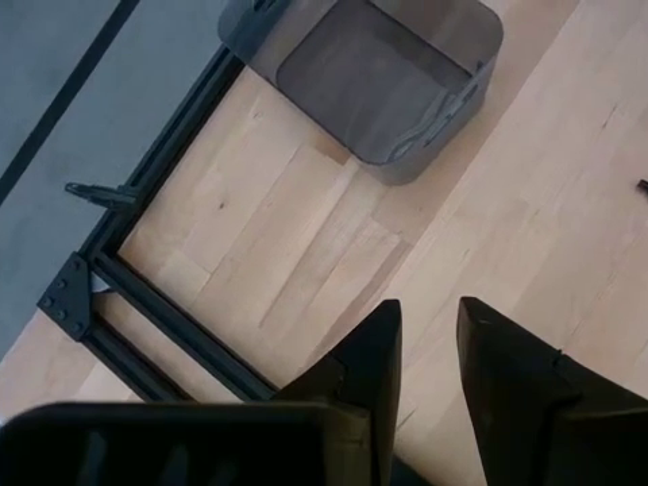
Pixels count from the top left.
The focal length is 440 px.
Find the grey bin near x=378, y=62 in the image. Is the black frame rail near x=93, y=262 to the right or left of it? left
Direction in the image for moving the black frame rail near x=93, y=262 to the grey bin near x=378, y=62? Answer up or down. up
